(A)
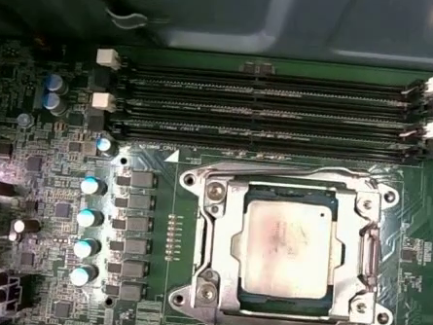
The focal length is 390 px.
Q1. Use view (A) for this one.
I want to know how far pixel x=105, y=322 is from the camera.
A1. 172mm

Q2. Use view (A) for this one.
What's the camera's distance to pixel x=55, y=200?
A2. 180mm

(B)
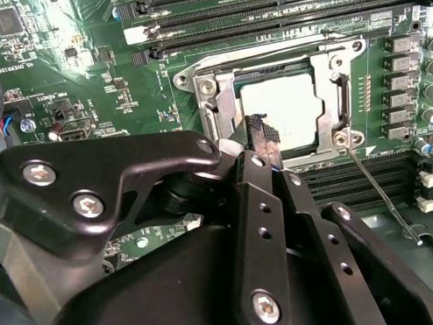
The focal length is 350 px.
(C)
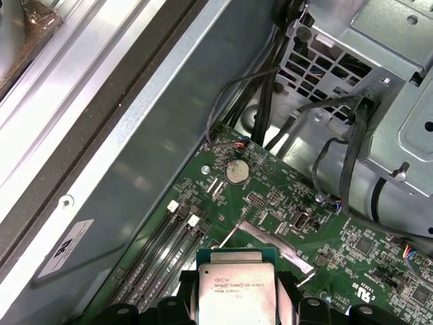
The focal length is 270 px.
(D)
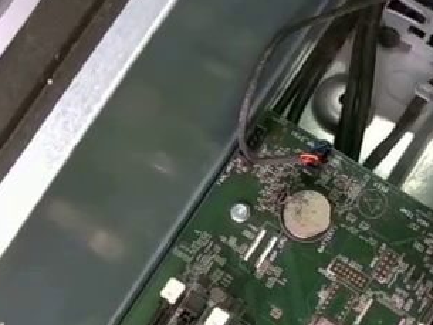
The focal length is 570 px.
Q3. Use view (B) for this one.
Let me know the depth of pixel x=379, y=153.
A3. 212mm

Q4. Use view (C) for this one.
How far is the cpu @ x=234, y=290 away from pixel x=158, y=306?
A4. 51mm

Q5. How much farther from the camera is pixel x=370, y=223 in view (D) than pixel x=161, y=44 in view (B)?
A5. 57mm

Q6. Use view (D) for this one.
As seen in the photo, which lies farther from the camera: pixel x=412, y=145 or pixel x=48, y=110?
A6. Pixel x=412, y=145

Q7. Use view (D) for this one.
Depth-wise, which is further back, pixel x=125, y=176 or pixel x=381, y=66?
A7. Pixel x=381, y=66

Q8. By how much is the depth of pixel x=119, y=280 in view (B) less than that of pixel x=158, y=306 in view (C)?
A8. 40mm

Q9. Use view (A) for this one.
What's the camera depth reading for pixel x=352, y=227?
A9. 172mm

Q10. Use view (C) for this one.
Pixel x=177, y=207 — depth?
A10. 221mm

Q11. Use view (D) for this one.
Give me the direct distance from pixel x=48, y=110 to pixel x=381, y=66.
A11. 196mm

